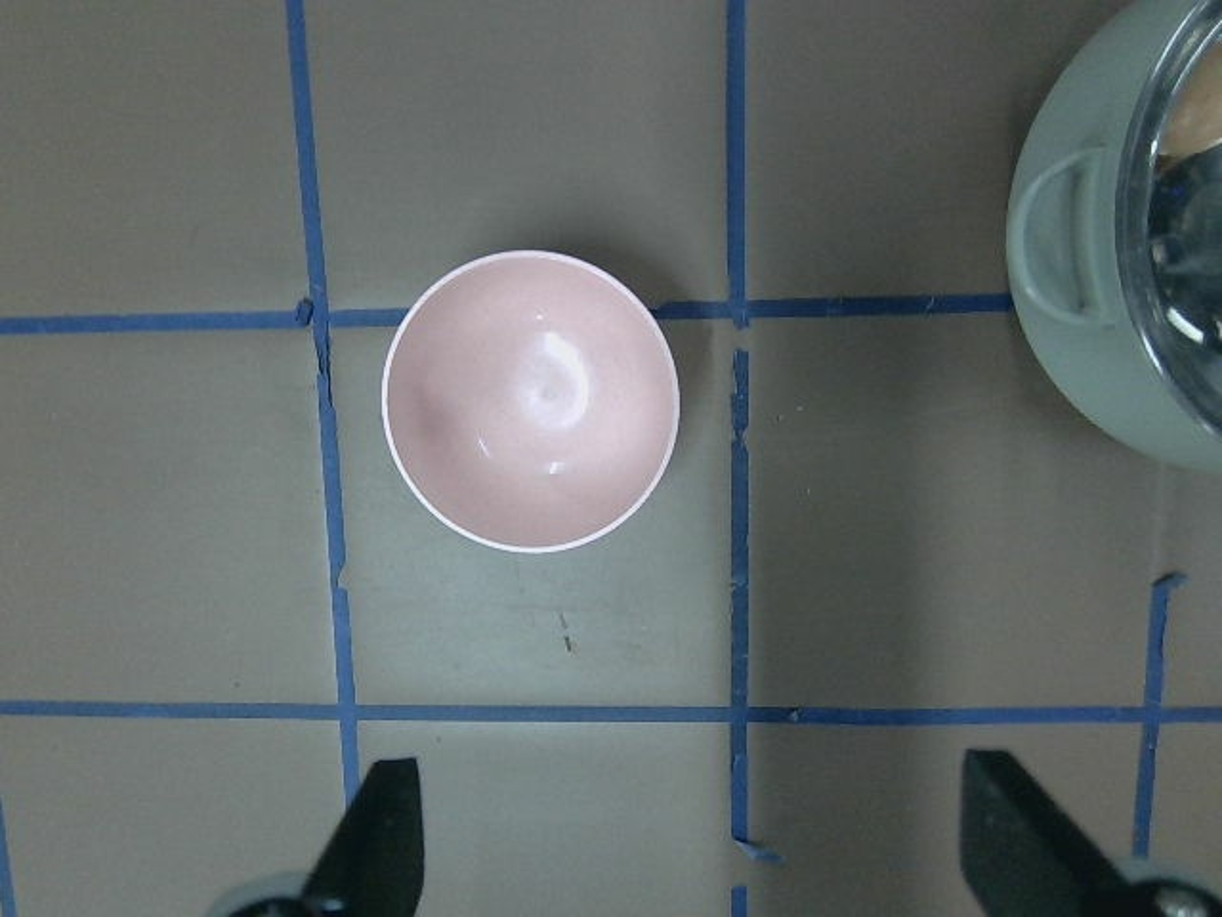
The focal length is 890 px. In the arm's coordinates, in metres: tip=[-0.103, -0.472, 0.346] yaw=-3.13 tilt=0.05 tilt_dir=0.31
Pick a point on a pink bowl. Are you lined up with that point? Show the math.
Pink bowl: at (531, 383)
Where the gripper would land: (674, 481)
Offset right in the picture ≈ -0.080 m
Offset up in the picture ≈ 0.059 m
Picture right, in the arm's axes = (cos(yaw), sin(yaw)) = (cos(-3.13), sin(-3.13)) = (-1.000, -0.012)
Picture up, in the arm's axes = (-sin(yaw), cos(yaw)) = (0.012, -1.000)
Move = offset right × picture right + offset up × picture up = -0.080 × (-1.000, -0.012) + 0.059 × (0.012, -1.000) = (0.081, -0.058) m
Goal = tip + move = (-0.103, -0.472) + (0.081, -0.058) = (-0.022, -0.530) m
Distance to move = √(0.081² + (-0.058)²) = 0.100 m
Lined up (within 0.02 m)? 0.100 ≥ 0.02, so no
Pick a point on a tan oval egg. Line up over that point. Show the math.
Tan oval egg: at (1194, 125)
Where the gripper would land: (674, 481)
Offset right in the picture ≈ 0.238 m
Offset up in the picture ≈ 0.174 m
Picture right, in the arm's axes = (cos(yaw), sin(yaw)) = (cos(-3.13), sin(-3.13)) = (-1.000, -0.012)
Picture up, in the arm's axes = (-sin(yaw), cos(yaw)) = (0.012, -1.000)
Move = offset right × picture right + offset up × picture up = 0.238 × (-1.000, -0.012) + 0.174 × (0.012, -1.000) = (-0.236, -0.177) m
Goal = tip + move = (-0.103, -0.472) + (-0.236, -0.177) = (-0.339, -0.649) m
Distance to move = √((-0.236)² + (-0.177)²) = 0.295 m
Already lined up (within 0.02 m)? 0.295 ≥ 0.02, so no
